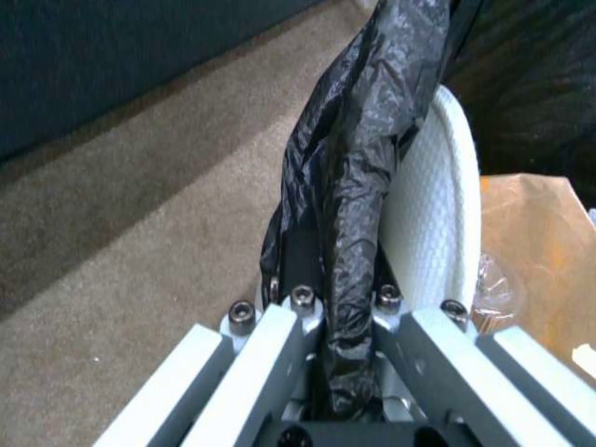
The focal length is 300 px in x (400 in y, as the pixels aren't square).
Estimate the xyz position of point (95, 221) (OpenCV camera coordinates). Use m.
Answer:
(-0.269, -0.001, 0.401)

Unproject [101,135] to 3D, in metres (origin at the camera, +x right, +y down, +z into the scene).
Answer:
(-0.288, -0.097, 0.443)

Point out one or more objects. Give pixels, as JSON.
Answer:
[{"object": "brown paper bag", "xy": [534, 248]}, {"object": "black liner", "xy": [354, 156]}]

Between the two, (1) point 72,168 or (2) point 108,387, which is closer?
(2) point 108,387

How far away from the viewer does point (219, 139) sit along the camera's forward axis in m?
0.506

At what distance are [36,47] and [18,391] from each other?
0.282 meters

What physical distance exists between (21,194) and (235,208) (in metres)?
0.272

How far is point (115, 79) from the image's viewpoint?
0.807 feet

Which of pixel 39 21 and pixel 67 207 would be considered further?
pixel 67 207

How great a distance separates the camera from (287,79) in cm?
60.2

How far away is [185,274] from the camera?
0.416m

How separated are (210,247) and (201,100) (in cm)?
20.5

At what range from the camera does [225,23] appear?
0.995ft

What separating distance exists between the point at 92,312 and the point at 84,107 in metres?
0.213

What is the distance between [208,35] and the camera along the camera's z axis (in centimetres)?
29.1

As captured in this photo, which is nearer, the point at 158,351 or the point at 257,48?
the point at 158,351

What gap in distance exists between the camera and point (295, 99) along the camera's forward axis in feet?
1.939

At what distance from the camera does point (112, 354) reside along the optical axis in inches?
14.09
